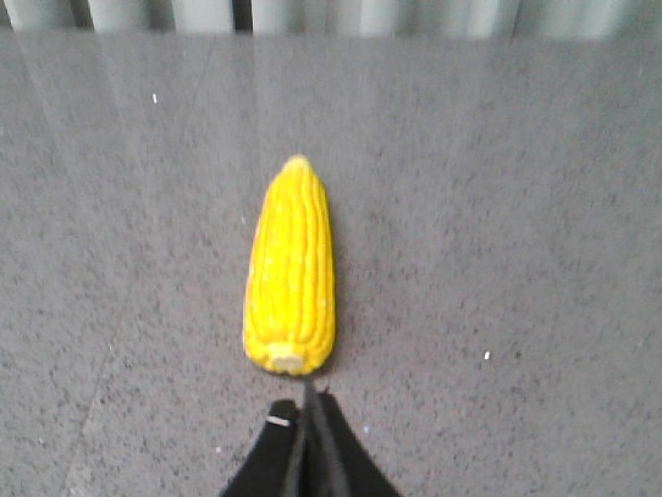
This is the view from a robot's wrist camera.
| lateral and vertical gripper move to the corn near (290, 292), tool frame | left: 0.3 in; down: 2.0 in |
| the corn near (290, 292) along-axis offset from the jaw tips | 8.0 in |
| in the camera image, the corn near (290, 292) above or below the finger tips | above |
